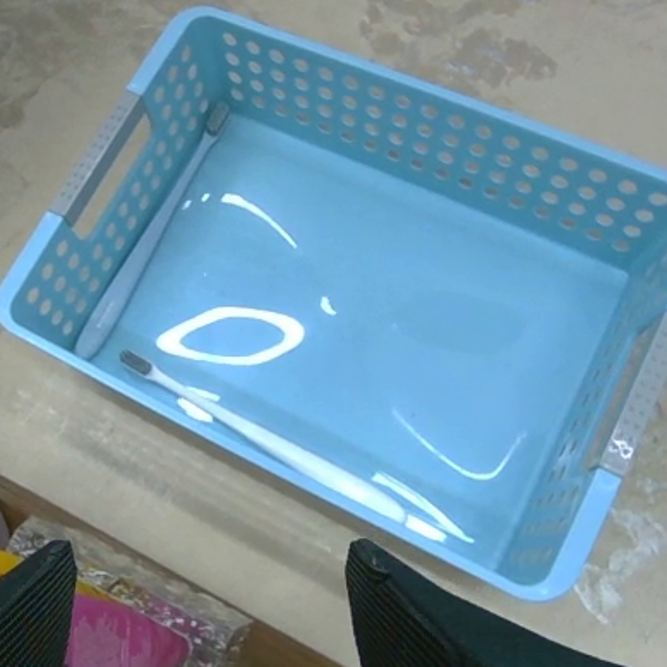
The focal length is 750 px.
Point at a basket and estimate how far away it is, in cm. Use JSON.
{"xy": [419, 275], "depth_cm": 43.4}
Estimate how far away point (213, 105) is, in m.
0.467
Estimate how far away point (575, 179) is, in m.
0.375
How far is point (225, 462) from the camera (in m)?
0.420
